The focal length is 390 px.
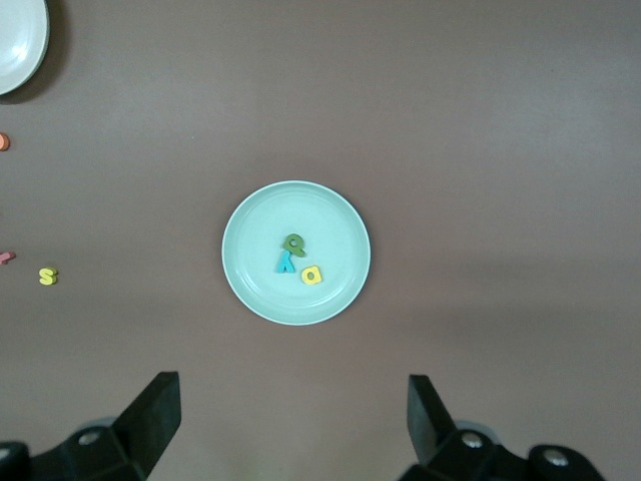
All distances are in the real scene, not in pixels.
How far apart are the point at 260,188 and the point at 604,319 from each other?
51.7 centimetres

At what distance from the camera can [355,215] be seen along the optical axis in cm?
50.7

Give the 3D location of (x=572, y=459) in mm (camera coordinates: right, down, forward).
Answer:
(61, 53, 94)

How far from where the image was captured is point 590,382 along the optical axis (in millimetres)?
569

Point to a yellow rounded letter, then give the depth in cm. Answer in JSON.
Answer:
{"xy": [312, 275], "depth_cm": 54.3}

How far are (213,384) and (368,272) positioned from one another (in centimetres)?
29.5

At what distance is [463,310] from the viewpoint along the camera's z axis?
55.3 cm

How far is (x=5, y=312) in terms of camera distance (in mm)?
574

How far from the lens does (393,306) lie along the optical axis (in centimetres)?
55.5

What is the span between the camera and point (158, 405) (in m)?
0.13

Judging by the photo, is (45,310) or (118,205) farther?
(45,310)

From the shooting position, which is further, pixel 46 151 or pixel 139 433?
pixel 46 151

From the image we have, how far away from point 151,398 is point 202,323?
0.46 m

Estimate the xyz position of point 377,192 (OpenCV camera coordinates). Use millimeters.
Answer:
(73, -66, 524)

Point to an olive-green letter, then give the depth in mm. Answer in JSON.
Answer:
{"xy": [293, 243], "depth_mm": 536}

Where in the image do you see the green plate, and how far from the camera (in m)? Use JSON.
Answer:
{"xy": [250, 292], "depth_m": 0.544}

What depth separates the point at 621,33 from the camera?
47.8cm

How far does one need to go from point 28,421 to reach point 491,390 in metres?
0.72

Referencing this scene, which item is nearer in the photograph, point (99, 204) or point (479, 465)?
point (479, 465)

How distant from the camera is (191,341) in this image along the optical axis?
575 mm
